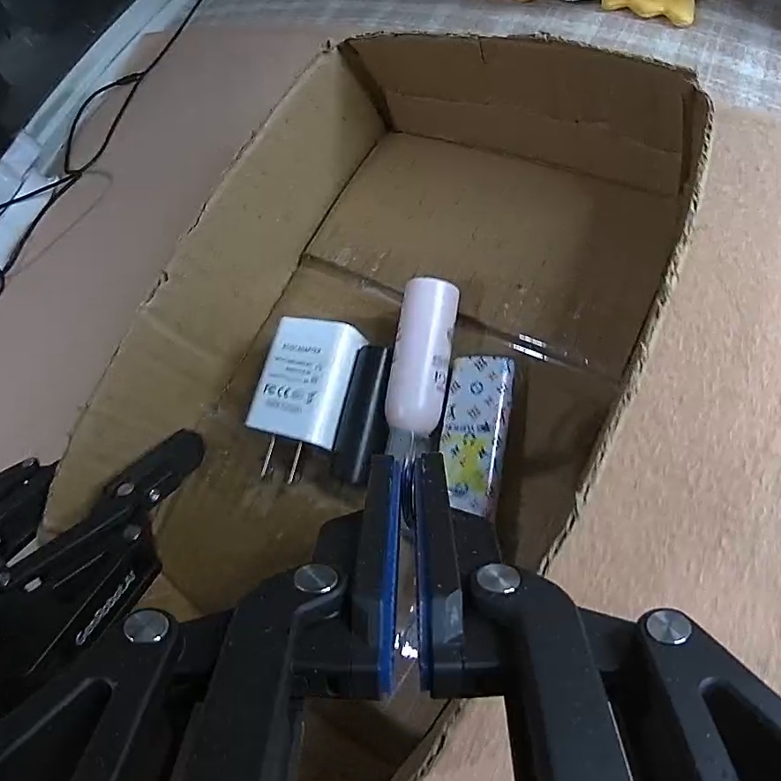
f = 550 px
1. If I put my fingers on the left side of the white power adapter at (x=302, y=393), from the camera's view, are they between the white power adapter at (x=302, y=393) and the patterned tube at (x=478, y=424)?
no
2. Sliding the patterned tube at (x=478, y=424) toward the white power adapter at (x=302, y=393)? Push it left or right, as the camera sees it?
left
